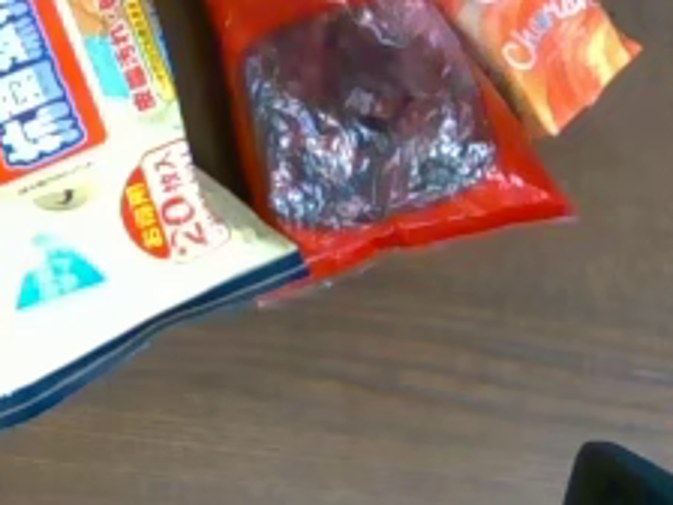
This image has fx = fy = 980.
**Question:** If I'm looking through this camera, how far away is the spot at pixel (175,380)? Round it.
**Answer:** approx. 36 centimetres

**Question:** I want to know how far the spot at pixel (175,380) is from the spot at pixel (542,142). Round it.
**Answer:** approx. 17 centimetres

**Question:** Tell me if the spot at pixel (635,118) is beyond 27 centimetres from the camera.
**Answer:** yes

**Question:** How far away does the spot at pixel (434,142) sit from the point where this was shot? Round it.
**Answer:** approx. 34 centimetres

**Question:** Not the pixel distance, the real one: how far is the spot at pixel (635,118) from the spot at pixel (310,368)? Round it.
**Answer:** approx. 16 centimetres

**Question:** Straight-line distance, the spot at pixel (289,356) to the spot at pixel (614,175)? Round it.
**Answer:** approx. 15 centimetres

